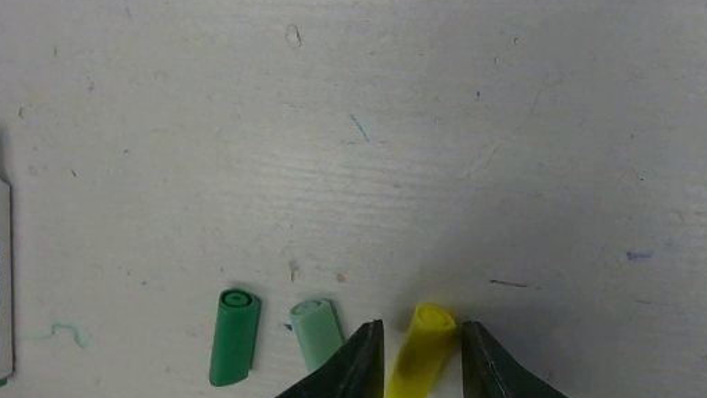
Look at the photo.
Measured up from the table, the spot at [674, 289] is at zero centimetres.
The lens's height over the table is thirteen centimetres.
